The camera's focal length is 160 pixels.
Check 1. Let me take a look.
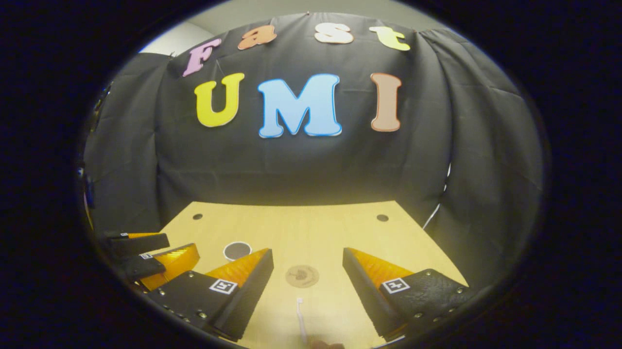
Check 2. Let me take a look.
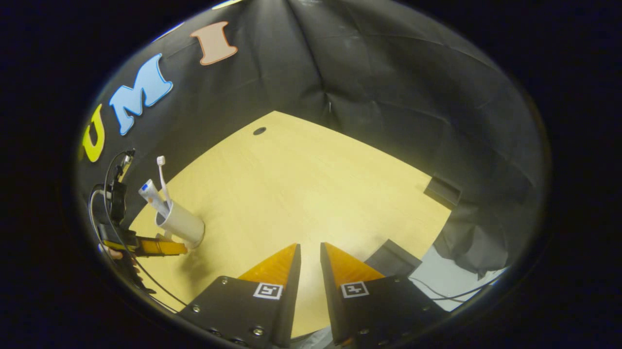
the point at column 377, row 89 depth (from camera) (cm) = 44.2
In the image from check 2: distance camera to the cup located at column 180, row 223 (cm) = 24.8
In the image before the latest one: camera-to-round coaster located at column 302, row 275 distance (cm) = 39.2
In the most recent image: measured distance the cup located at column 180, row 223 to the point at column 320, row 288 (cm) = 30.3
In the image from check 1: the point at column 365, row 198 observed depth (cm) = 76.1
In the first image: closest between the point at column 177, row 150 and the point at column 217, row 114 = point at column 217, row 114
